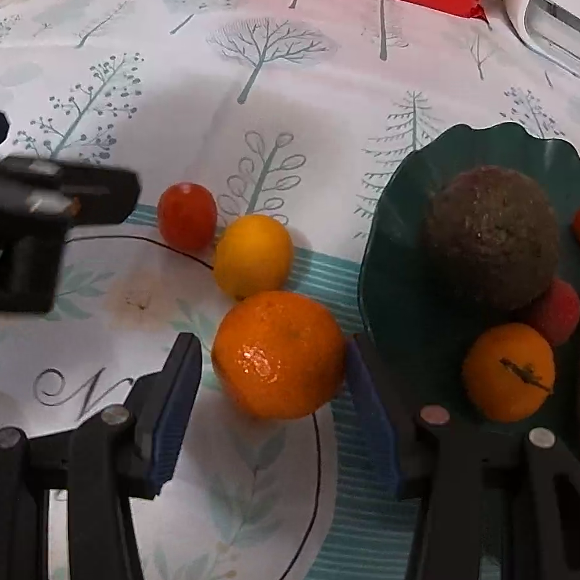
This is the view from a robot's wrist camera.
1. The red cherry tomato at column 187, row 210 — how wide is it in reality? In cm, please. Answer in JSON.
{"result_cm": 2.5}
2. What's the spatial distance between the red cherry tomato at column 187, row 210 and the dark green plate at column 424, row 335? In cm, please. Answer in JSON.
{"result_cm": 10.9}
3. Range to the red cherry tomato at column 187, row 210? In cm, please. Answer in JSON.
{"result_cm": 15.3}
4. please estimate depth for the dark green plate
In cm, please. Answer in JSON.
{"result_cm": 14.0}
